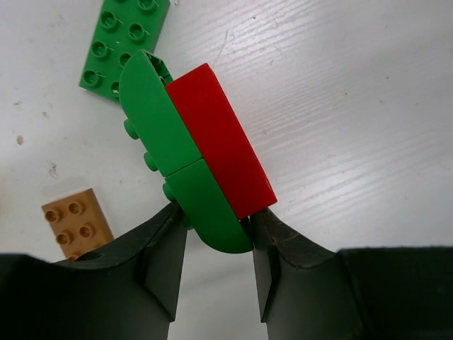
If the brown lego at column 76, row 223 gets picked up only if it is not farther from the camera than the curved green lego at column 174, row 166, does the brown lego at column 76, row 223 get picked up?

No

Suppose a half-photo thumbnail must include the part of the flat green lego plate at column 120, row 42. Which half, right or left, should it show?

Left

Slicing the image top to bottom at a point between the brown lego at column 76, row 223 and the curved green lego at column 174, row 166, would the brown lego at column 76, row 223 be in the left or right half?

Left

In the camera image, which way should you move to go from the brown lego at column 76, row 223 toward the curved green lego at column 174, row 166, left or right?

Right

